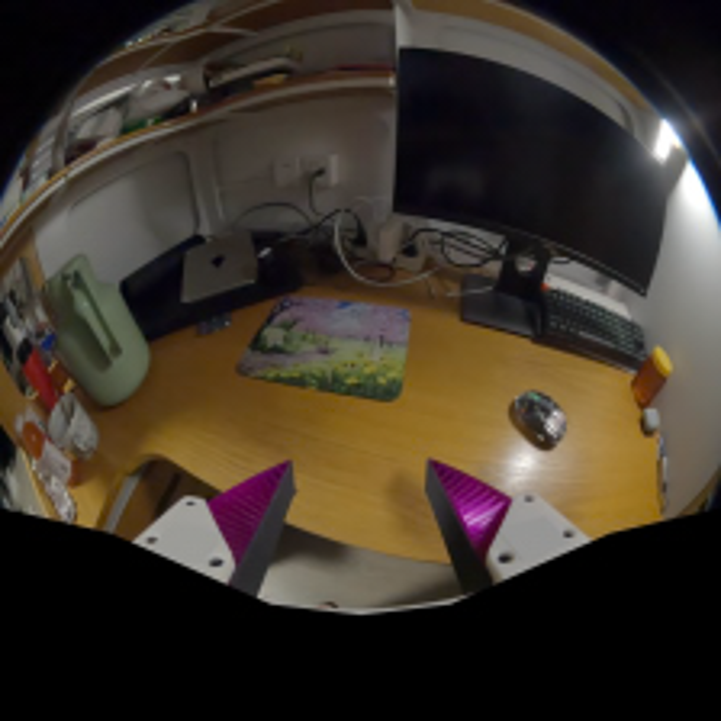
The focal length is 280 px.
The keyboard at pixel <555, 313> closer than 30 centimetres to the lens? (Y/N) N
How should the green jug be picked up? By its handle, keeping it upright
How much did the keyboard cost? Can't tell from the photo
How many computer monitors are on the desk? One monitor
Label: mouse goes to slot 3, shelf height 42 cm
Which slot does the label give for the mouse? Slot 3
